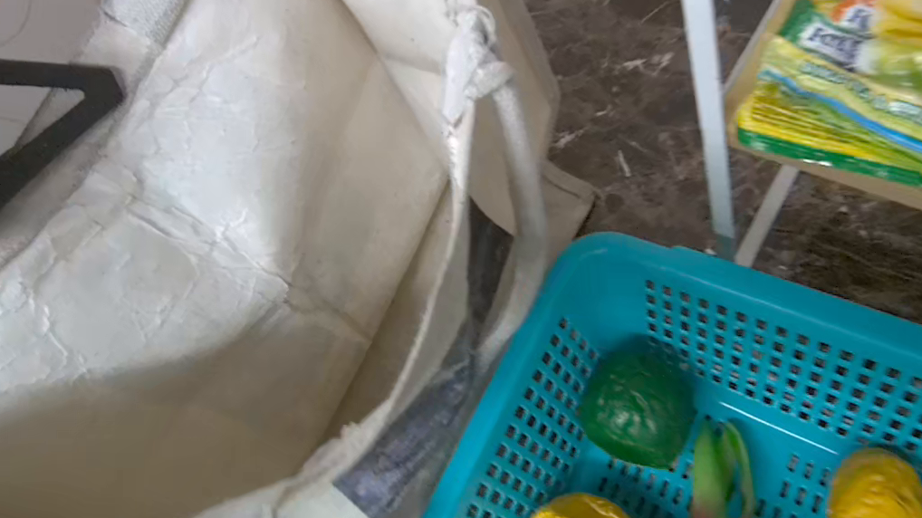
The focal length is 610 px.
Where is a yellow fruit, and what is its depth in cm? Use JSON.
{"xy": [878, 501], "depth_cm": 29.6}
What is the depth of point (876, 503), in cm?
29.6
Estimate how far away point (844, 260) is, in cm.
41.1
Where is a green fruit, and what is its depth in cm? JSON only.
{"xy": [637, 407], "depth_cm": 33.6}
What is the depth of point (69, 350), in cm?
29.3
